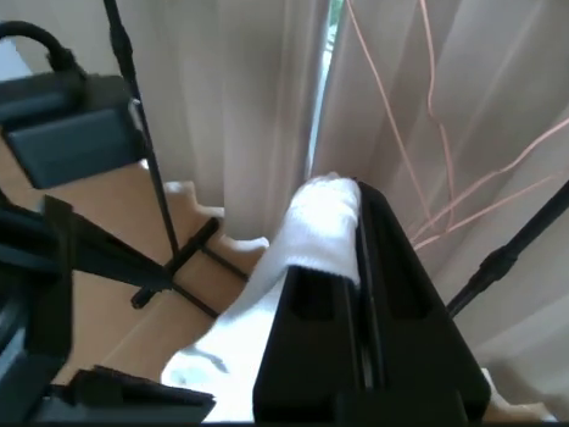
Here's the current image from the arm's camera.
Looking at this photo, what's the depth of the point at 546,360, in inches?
~37in
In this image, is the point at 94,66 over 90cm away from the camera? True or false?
true
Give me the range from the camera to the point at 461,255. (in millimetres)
~847mm
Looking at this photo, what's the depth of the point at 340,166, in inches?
~35in
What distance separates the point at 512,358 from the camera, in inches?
~42in
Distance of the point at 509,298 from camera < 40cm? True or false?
false
